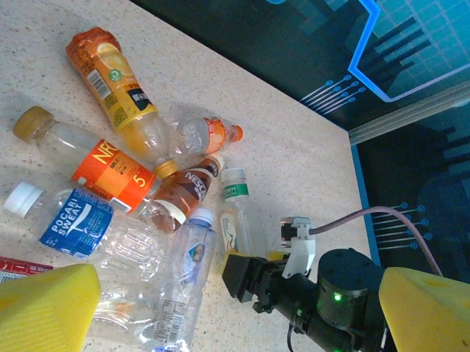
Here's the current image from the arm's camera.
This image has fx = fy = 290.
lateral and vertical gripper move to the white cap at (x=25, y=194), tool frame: 7.9 in left; 2.5 in down.
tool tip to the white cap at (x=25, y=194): 10.3 in.
